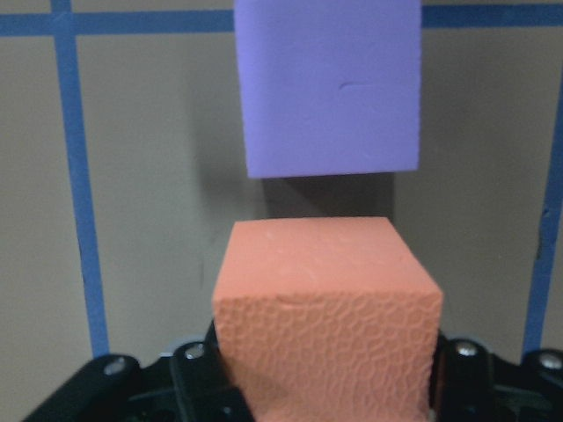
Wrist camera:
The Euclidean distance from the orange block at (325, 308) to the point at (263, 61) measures 0.081 meters.
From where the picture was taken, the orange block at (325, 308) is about 0.106 meters away.
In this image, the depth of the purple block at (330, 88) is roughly 0.137 meters.
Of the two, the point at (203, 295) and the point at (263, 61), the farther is the point at (203, 295).
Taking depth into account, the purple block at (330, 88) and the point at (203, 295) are 0.136 meters apart.
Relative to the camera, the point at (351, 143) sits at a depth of 0.141 meters.
